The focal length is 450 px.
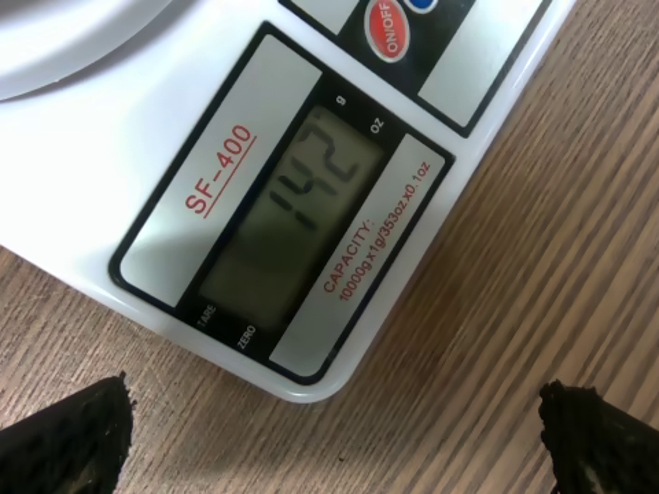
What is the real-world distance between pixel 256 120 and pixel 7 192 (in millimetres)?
55

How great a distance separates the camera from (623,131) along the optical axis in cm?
12.9

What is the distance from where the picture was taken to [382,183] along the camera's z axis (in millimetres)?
107

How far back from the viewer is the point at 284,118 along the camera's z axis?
10.3cm

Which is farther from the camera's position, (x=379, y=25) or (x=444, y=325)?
(x=444, y=325)

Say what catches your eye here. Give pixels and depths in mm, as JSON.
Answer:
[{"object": "red button", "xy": [389, 26], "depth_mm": 105}, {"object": "black-framed grey display", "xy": [294, 206], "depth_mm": 105}]

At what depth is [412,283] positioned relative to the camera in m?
0.13

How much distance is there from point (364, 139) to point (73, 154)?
0.211 ft

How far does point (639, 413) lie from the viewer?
131mm

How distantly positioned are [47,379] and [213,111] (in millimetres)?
85

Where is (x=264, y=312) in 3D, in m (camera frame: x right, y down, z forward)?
(-0.015, 0.015, 0.105)

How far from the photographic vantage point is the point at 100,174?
98 mm

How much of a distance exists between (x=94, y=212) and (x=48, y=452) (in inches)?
1.92

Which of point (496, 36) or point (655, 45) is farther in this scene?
point (655, 45)

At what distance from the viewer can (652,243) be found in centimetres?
13.0

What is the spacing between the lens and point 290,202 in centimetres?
10.5

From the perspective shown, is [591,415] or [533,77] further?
[533,77]

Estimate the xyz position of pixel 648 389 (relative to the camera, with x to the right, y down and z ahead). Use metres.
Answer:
(0.098, 0.044, 0.131)
